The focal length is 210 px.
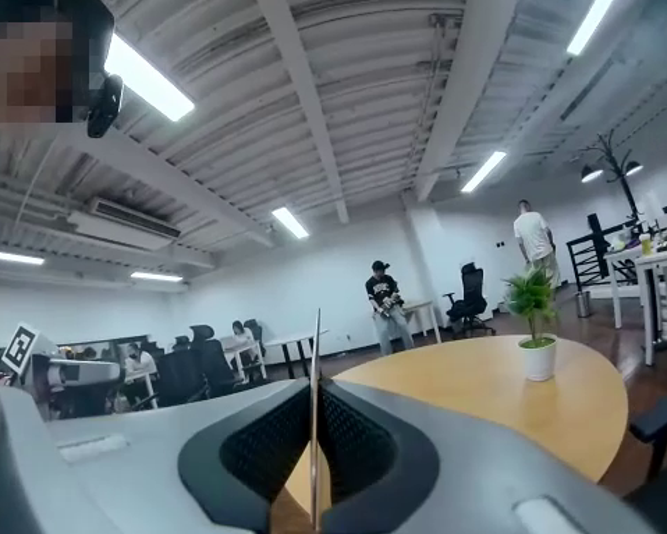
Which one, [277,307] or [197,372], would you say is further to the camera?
[277,307]

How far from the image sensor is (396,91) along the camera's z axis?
1910mm

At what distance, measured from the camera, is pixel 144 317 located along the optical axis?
411.4 centimetres

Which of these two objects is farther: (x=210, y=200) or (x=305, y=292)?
(x=305, y=292)

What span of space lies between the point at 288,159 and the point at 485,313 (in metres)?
4.368

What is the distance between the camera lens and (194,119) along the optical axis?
60.90 inches

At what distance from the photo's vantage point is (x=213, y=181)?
251.8 cm

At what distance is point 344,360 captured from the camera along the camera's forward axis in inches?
144.59

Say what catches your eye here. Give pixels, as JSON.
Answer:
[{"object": "plant", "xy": [534, 318]}, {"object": "card stand", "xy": [316, 345]}]

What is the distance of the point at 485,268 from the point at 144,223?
20.030ft

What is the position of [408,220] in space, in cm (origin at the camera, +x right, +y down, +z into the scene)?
(162.3, -99.7, 441.3)

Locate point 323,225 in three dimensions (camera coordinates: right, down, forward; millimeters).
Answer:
(-213, -931, 4638)

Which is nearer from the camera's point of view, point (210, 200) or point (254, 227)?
point (210, 200)

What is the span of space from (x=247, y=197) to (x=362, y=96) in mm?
2209

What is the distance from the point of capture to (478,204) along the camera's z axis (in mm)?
4215

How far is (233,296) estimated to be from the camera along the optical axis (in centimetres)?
468.9

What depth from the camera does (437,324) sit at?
13.042 feet

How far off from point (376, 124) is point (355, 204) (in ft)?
7.259
